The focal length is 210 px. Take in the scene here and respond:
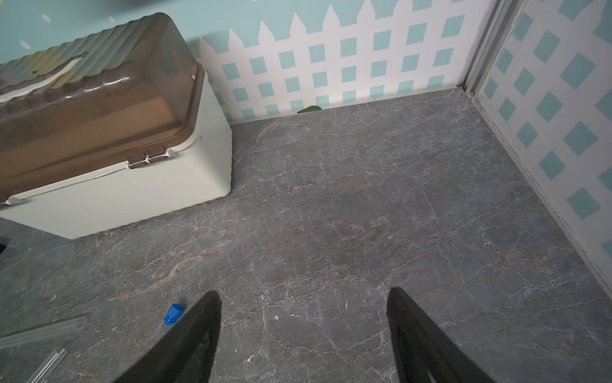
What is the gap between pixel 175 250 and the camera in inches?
13.63

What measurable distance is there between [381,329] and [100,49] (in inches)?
18.08

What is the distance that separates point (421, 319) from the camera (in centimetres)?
7.4

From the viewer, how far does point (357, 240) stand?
30.1 centimetres

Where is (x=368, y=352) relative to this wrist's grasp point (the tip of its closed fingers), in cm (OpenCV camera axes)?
(7.3, 11.7, 13.6)

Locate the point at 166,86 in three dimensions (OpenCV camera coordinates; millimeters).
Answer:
(-159, -108, 253)

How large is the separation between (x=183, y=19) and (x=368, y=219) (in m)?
0.455

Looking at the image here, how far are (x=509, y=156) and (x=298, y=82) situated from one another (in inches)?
15.50

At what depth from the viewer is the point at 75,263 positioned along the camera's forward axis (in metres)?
0.369

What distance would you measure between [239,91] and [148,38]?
0.244 metres

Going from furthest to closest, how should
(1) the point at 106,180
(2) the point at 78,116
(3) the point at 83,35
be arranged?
(3) the point at 83,35 → (1) the point at 106,180 → (2) the point at 78,116

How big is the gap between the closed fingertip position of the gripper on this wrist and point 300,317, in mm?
194

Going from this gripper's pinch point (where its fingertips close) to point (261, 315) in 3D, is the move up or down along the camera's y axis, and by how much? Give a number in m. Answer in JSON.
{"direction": "down", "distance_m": 0.103}

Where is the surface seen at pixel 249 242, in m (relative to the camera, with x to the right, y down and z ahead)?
(-0.080, 0.081, 0.330)

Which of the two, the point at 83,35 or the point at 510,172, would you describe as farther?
the point at 83,35

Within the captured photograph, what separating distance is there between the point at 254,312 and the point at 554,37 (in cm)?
54.2

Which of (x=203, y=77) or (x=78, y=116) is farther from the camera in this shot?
(x=203, y=77)

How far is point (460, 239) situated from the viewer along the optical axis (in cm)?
27.7

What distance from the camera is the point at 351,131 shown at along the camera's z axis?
1.380ft

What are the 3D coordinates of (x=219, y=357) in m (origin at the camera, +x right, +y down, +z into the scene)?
(-0.098, 0.191, 0.255)

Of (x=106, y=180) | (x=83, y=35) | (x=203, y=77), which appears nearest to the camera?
(x=106, y=180)

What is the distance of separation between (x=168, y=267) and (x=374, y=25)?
521mm

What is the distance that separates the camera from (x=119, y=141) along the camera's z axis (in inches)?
10.84

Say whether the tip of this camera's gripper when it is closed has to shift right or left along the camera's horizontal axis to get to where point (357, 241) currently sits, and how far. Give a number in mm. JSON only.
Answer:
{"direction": "right", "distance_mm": 78}

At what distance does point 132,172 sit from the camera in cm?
29.4

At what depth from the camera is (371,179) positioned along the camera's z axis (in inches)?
13.86

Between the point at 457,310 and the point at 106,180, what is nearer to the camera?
the point at 457,310
